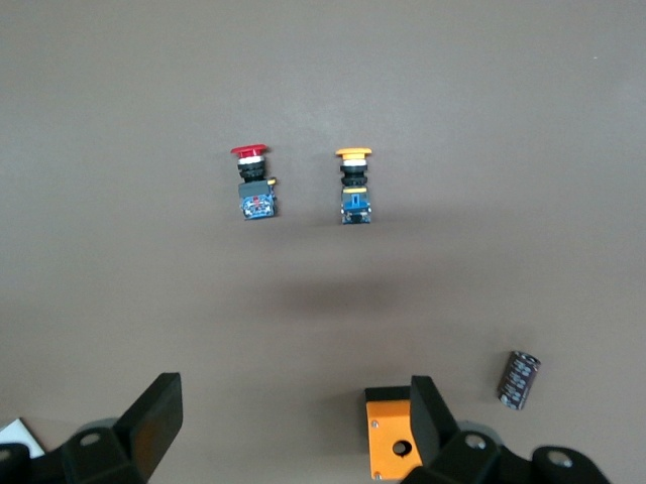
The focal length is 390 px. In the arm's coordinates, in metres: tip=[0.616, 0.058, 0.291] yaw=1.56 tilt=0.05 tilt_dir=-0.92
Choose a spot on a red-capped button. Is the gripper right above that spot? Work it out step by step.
Red-capped button: at (254, 150)
Spot straight below the gripper: (324, 256)
Gap right in the image: about -0.070 m
Gap up in the image: about 0.120 m
Image right, in the arm's axes = (cos(yaw), sin(yaw)) = (cos(1.56), sin(1.56)) = (0.011, 1.000)
Image up, in the arm's axes = (-sin(yaw), cos(yaw)) = (-1.000, 0.011)
Move = gap right * image right + gap up * image up = -0.070 * (0.011, 1.000) + 0.120 * (-1.000, 0.011) = (-0.121, -0.069) m
Goal = tip + move = (0.616, 0.058) + (-0.121, -0.069) = (0.495, -0.011) m
Distance to move = sqrt((-0.121)^2 + (-0.069)^2) = 0.139 m
Lined up (within 0.02 m)? 0.139 >= 0.02, so no
